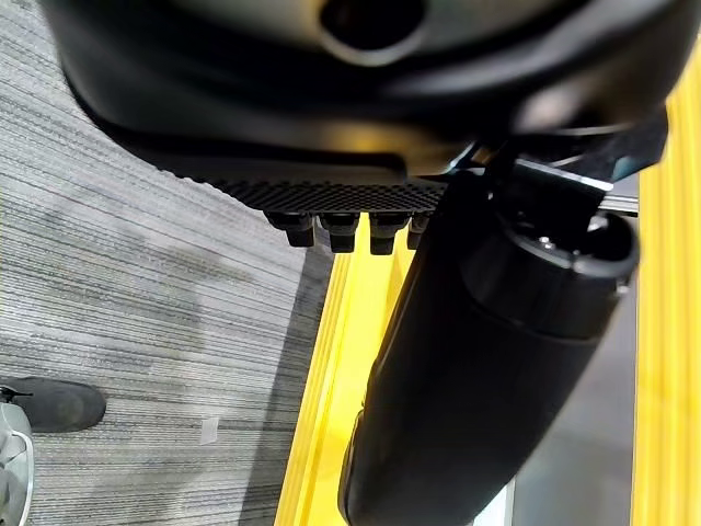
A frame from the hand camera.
> Does the gap between the lens and the surface at [149, 256] exceed 87 cm?
No
> The surface at [401, 59] and the surface at [680, 204]: how much farther off is the second one, in cm? Number only.
23.1
> Looking at this photo, what's the depth of the surface at [461, 468], in cm? Number only.
8.0
